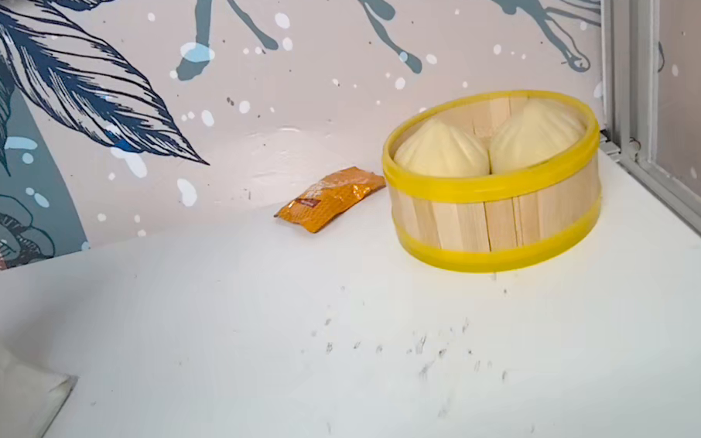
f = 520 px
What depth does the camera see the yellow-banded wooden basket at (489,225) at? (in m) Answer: ~0.338 m
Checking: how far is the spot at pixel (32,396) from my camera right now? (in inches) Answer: ~14.2 in
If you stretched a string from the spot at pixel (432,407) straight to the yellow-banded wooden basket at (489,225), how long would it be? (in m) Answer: ~0.122 m
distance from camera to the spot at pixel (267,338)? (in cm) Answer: ~35.6 cm
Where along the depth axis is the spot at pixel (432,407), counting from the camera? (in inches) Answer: ~10.6 in
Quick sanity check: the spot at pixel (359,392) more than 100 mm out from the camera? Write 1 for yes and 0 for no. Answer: 1
